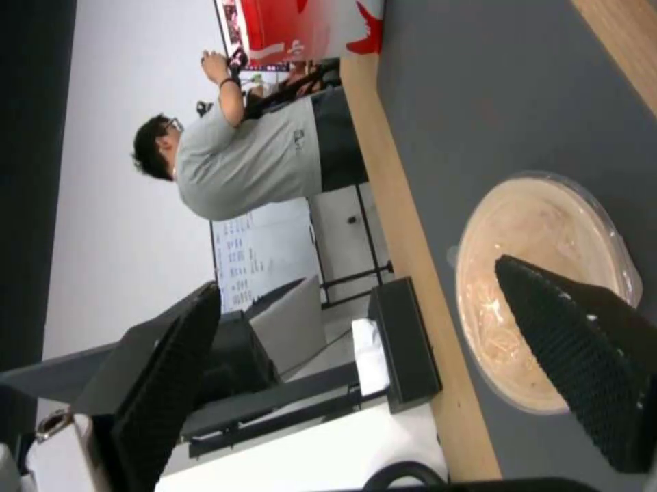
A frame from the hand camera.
Of the point at (x=421, y=65) and the point at (x=654, y=281), nearest the camera position is the point at (x=654, y=281).
Of the point at (x=316, y=41) and the point at (x=540, y=32), the one nearer the lens is the point at (x=540, y=32).
Between the point at (x=402, y=99) and the point at (x=309, y=217), the nearer to the camera turns out to be the point at (x=402, y=99).
In camera coordinates, the point at (x=416, y=395) has a depth of 671 millimeters.
Between the point at (x=540, y=32) and the point at (x=309, y=217), the distance is 2962 millimeters.
The direct distance between the point at (x=316, y=41) and the point at (x=421, y=65) works out to 198 millimeters.
